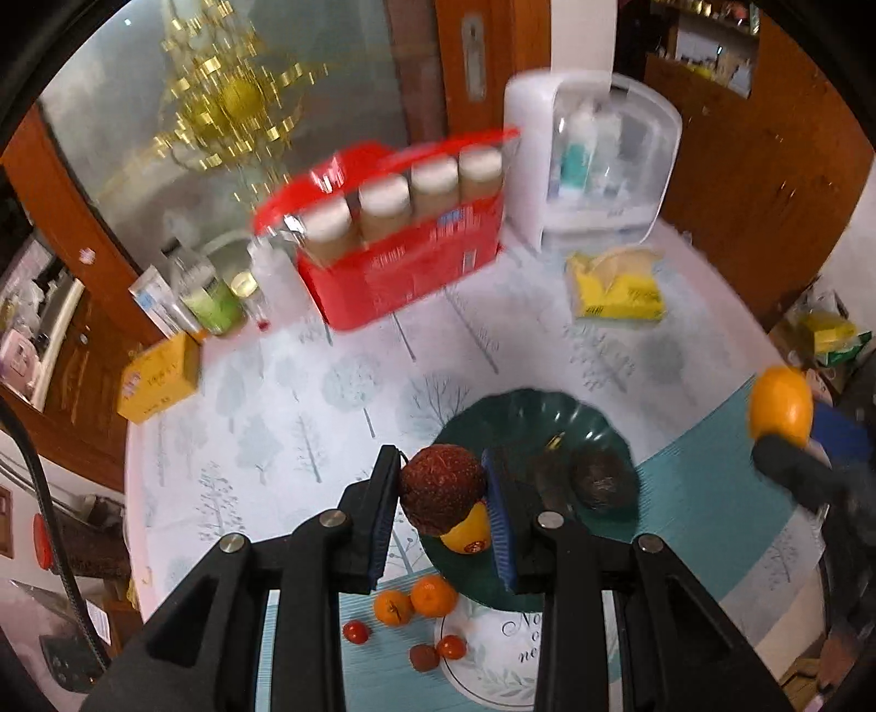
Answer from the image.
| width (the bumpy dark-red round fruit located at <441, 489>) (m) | 0.031 |
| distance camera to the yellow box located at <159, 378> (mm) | 412 |
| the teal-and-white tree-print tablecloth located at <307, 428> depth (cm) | 40.2 |
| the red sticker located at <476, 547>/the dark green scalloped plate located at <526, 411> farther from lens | dark green scalloped plate |
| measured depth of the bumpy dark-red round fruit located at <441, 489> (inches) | 4.1 |
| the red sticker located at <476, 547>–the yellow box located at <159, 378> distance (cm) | 52.7 |
